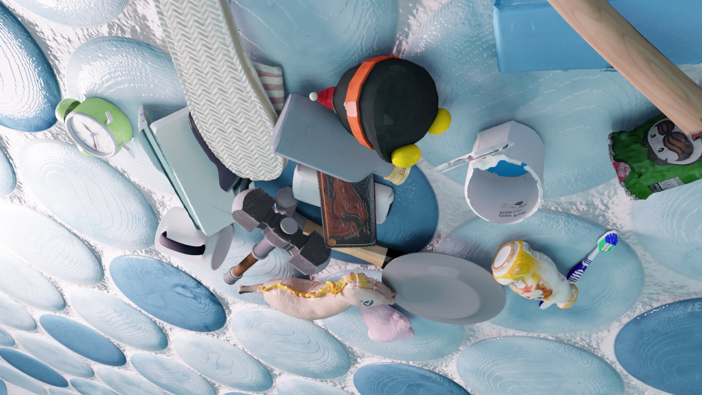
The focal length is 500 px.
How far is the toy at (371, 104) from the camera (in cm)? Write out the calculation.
Edges: (327, 88), (413, 164)
Physical size ≈ 12.0 cm
Size in the image = √((413 − 327)² + (164 − 88)²) = 115 px
Depth = focal length × physical size ÷ size in the image = 500 × 12.0 ÷ 115 = 52.2 cm
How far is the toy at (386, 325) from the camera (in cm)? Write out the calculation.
Edges: (359, 306), (413, 335)
Physical size ≈ 10.4 cm
Size in the image = √((413 − 359)² + (335 − 306)²) = 61 px
Depth = focal length × physical size ÷ size in the image = 500 × 10.4 ÷ 61 = 85.2 cm
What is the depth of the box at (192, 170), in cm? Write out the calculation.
Edges: (141, 106), (213, 234)
Physical size ≈ 21.2 cm
Size in the image = √((213 − 141)² + (234 − 106)²) = 147 px
Depth = focal length × physical size ÷ size in the image = 500 × 21.2 ÷ 147 = 72.1 cm
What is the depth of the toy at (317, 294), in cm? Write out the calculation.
Edges: (239, 292), (377, 280)
Physical size ≈ 22.1 cm
Size in the image = √((377 − 239)² + (292 − 280)²) = 139 px
Depth = focal length × physical size ÷ size in the image = 500 × 22.1 ÷ 139 = 79.5 cm
